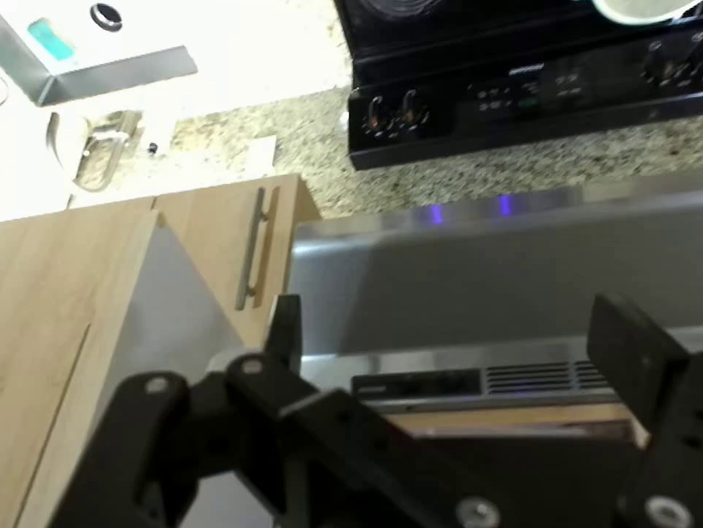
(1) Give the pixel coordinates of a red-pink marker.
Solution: not found
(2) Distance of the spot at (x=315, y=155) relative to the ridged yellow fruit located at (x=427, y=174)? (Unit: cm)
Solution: not visible
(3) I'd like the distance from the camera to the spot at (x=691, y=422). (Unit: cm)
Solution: 9.1 centimetres
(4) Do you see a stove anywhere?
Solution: yes
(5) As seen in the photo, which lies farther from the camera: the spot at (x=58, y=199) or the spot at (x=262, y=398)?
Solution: the spot at (x=58, y=199)
